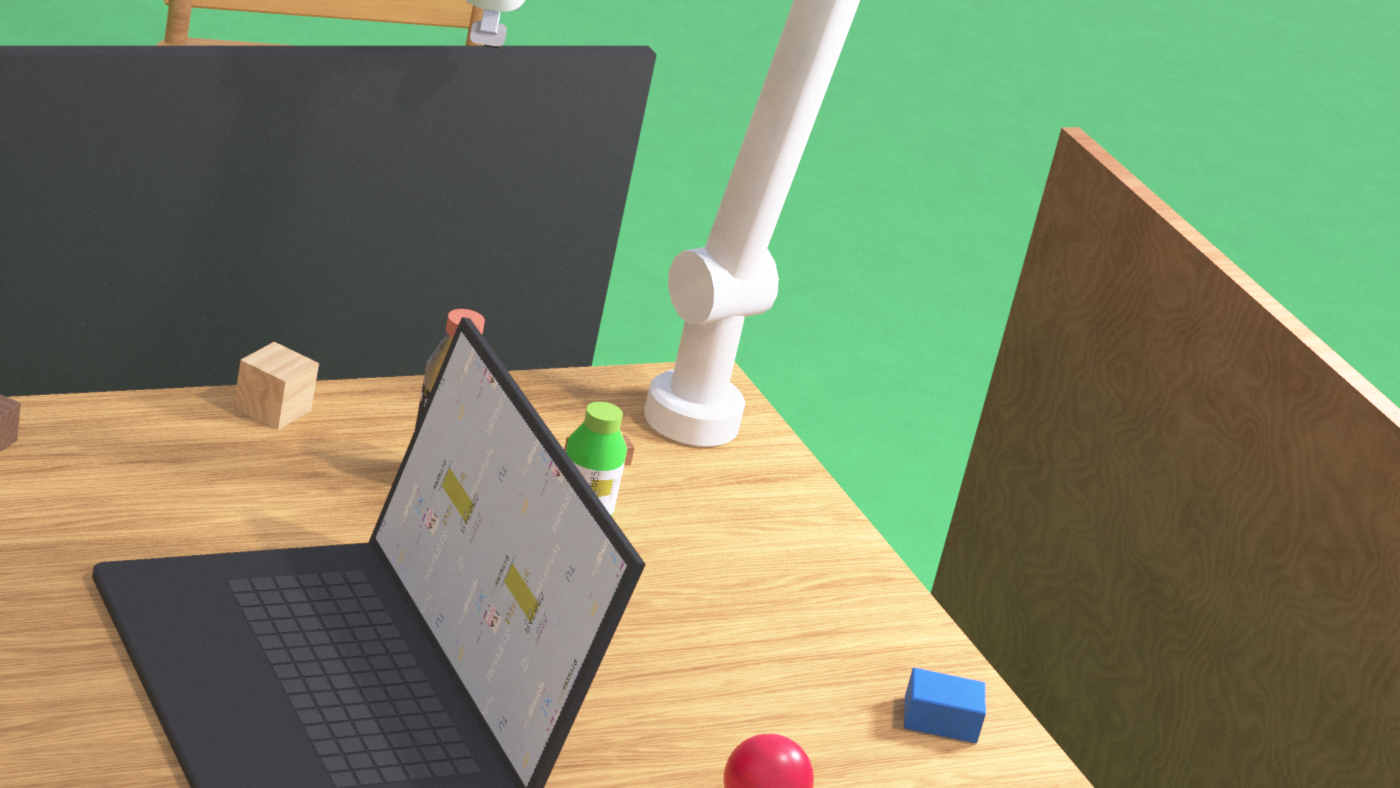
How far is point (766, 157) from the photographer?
260.2 centimetres

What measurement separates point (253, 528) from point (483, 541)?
0.253m

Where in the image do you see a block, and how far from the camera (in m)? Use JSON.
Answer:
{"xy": [944, 705], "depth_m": 2.409}

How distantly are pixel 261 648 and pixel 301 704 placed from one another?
0.074 meters

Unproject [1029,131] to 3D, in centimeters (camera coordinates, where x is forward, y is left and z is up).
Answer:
(531.6, -56.7, 45.1)

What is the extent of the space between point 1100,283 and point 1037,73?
271.4 centimetres

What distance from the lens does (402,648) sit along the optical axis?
2358 mm

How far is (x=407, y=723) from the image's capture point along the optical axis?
2.276 metres

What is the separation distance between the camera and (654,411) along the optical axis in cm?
274.3

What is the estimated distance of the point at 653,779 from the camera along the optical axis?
7.540ft

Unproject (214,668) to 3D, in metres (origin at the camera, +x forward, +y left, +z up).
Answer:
(2.289, 0.359, -0.203)

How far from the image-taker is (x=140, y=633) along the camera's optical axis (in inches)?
90.89

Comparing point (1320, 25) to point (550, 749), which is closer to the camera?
point (550, 749)

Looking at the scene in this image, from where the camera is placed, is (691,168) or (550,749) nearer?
(550,749)

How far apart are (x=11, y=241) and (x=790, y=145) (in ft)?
2.464

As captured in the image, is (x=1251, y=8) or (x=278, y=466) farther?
(x=1251, y=8)

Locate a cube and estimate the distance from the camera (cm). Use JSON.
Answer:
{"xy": [276, 385], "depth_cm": 260.9}

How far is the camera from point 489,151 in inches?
118.48

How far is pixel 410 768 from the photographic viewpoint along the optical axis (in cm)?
222.9
